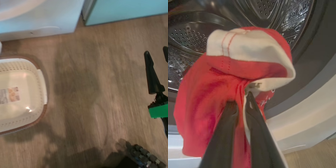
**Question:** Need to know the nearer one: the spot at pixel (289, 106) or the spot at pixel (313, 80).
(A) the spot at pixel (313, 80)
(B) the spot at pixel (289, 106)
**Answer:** (A)

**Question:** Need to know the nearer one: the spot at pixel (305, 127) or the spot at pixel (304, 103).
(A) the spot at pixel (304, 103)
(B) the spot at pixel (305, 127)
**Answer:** (A)

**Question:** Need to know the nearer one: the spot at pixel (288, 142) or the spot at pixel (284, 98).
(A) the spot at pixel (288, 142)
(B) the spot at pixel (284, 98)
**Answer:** (B)

